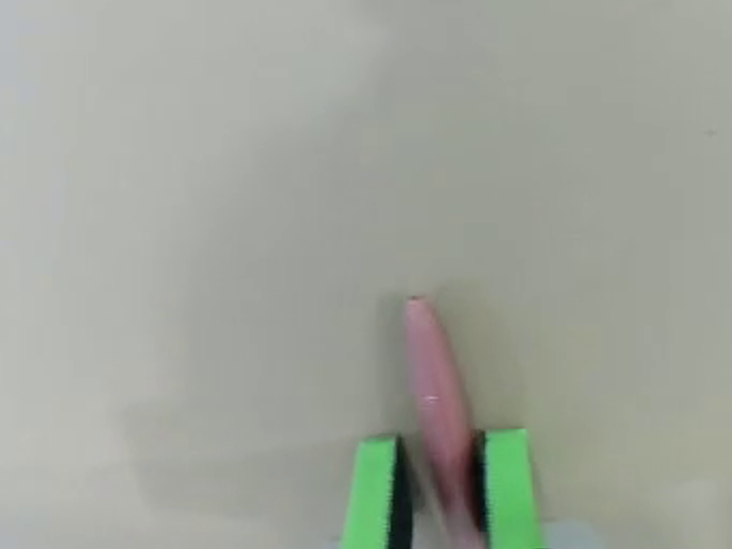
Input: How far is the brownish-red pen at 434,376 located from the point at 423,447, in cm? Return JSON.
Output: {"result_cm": 1.9}
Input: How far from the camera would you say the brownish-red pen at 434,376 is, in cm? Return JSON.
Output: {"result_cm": 14.7}
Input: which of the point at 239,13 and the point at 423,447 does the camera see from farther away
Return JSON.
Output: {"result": "point at 423,447"}
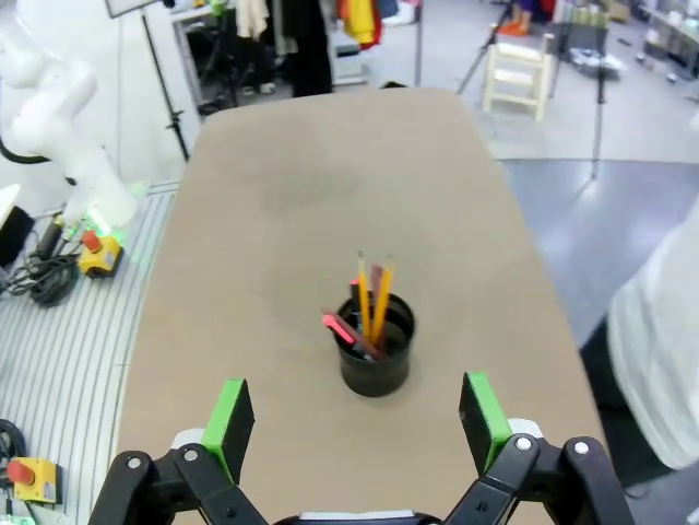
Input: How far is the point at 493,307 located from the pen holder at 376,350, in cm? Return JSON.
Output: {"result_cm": 18.8}
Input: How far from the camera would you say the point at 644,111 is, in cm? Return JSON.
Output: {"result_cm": 258.3}
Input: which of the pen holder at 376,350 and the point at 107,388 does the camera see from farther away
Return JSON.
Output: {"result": "point at 107,388"}
